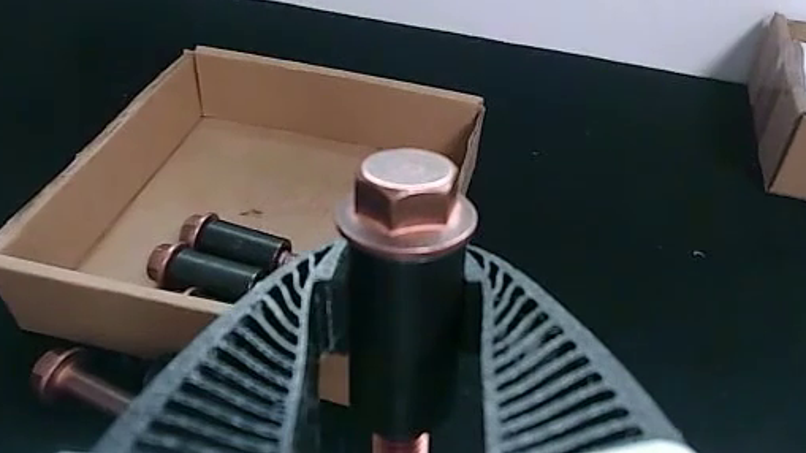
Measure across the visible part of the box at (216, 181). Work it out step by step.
True size ≈ 19.0 cm
Edges: (4, 300), (395, 81)
Size in pixels = √((395 - 4)² + (300 - 81)²) = 448 px
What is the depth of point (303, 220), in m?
0.337
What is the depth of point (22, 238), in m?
0.271
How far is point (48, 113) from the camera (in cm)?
39.0
